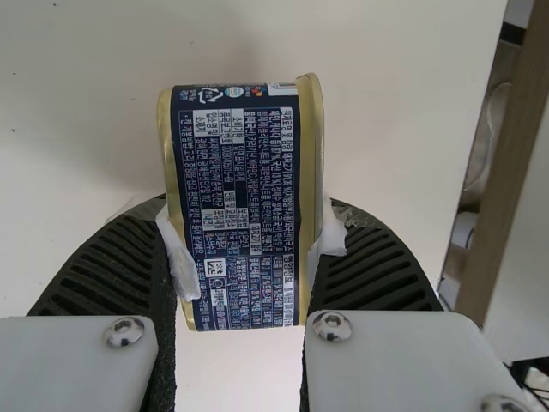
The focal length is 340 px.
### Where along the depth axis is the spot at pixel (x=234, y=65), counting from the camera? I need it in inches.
~6.4 in

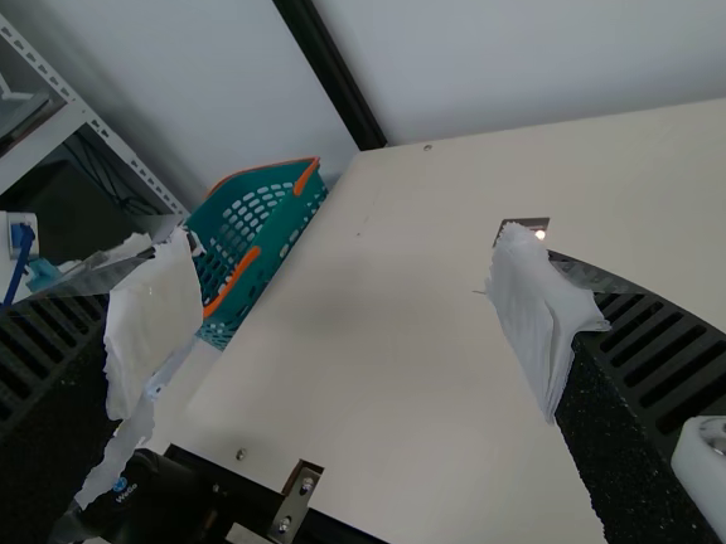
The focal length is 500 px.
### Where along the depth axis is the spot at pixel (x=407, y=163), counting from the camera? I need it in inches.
~33.0 in

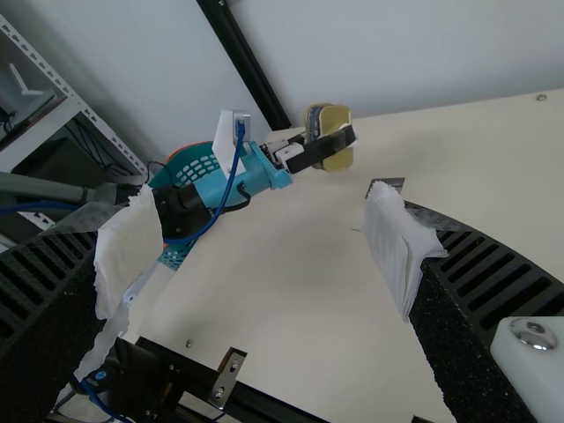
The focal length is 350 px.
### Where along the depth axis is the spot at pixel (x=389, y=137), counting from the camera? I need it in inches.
~27.5 in

